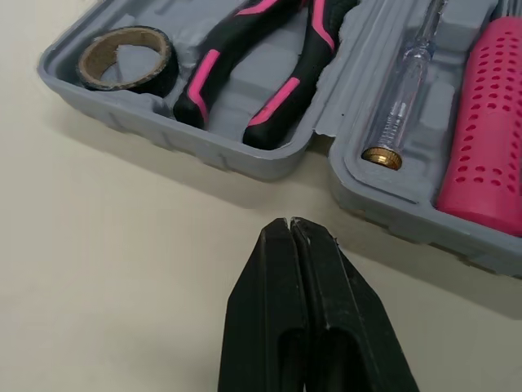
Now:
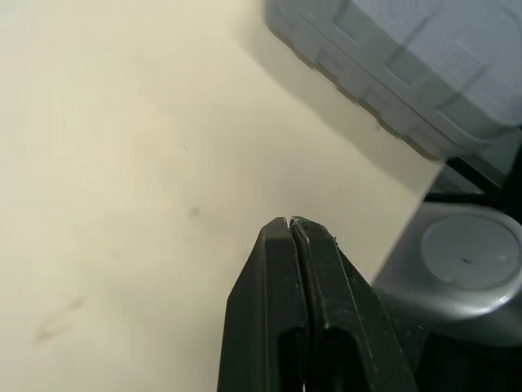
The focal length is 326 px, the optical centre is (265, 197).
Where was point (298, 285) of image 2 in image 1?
on the gripper
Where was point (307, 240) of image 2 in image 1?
on the gripper
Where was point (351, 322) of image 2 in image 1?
on the gripper
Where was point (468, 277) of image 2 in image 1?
out of view
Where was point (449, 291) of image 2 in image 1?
out of view
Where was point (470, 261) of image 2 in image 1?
out of view
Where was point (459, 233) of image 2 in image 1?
out of view
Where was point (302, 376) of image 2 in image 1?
on the gripper
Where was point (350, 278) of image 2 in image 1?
on the gripper
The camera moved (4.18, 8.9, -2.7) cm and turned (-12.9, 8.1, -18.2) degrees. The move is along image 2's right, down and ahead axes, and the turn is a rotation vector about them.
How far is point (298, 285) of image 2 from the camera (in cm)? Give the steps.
Same point in image 1: it moves with the camera, so can't triangulate
Depth by eye ≈ 6.4 cm
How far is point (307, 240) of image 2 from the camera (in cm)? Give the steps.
Same point in image 1: it moves with the camera, so can't triangulate
Depth by eye ≈ 7.4 cm
